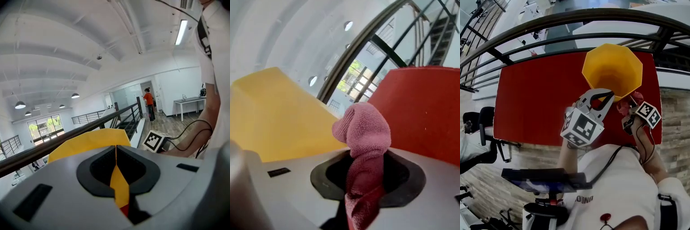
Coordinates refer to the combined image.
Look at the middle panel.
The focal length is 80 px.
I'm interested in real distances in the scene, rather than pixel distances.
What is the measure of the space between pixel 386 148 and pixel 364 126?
0.03 meters

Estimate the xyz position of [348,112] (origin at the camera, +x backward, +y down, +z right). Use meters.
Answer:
(-0.083, -0.002, 0.004)

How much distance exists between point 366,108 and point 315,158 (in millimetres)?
66

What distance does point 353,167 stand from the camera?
7.6 centimetres

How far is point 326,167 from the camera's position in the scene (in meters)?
0.06

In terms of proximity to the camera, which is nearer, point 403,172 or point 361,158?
point 403,172

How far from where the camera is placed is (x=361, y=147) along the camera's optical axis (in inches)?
2.86

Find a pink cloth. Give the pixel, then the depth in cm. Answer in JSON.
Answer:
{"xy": [364, 130], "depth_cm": 7.4}

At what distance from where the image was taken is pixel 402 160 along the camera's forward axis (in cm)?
5.6

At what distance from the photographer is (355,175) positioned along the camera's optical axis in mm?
75

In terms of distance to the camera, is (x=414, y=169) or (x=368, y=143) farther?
(x=368, y=143)

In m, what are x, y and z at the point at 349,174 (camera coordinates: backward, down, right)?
(-0.078, 0.062, 0.002)

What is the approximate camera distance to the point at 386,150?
0.247ft

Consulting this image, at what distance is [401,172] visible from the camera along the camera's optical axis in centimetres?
5.3

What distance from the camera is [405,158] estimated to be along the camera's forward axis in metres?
0.06

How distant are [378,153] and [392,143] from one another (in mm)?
123
